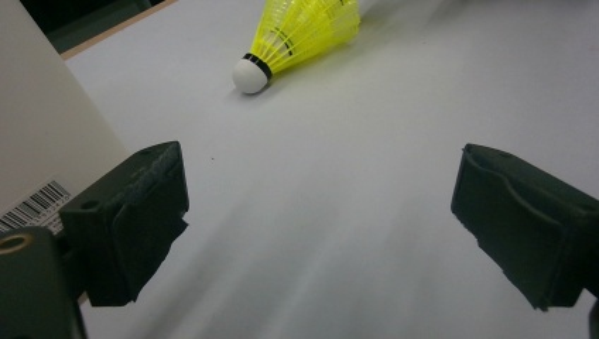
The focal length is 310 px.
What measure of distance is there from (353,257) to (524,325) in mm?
64

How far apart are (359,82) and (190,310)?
0.184 metres

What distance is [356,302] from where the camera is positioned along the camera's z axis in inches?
4.74

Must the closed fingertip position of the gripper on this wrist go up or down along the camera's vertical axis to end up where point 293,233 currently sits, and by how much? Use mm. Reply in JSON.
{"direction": "down", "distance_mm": 24}

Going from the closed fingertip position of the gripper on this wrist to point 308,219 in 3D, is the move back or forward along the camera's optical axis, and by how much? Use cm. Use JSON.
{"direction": "forward", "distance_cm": 3.9}

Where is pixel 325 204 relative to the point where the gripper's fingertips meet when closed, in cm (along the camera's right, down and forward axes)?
(0.3, 1.1, 4.4)

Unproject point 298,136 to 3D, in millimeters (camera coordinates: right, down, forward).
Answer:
(0, -21, 196)

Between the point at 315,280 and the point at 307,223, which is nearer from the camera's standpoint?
the point at 315,280

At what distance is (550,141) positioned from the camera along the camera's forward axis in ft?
0.530

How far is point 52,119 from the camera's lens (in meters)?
0.119

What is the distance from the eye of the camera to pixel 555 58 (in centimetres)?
21.2

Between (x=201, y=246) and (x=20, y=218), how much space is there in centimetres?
6.9

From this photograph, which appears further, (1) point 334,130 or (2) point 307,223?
(1) point 334,130

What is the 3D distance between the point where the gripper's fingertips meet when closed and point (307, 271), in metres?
0.043

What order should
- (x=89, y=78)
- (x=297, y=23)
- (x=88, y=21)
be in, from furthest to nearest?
(x=88, y=21) → (x=89, y=78) → (x=297, y=23)

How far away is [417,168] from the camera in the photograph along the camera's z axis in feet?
0.535

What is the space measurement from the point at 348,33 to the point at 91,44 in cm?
36.6

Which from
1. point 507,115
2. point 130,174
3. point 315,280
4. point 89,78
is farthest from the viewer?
point 89,78

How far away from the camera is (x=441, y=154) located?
167 millimetres

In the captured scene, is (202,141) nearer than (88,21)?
Yes

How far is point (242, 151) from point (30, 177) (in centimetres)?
10.4

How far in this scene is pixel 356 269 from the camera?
0.427ft

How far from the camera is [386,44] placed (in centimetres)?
26.2

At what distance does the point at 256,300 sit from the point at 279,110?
133 millimetres

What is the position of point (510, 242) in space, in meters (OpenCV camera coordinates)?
(0.051, 0.018, 0.073)

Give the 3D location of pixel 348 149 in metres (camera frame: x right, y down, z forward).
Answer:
(0.030, -0.012, 0.181)

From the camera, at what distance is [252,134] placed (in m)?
0.204
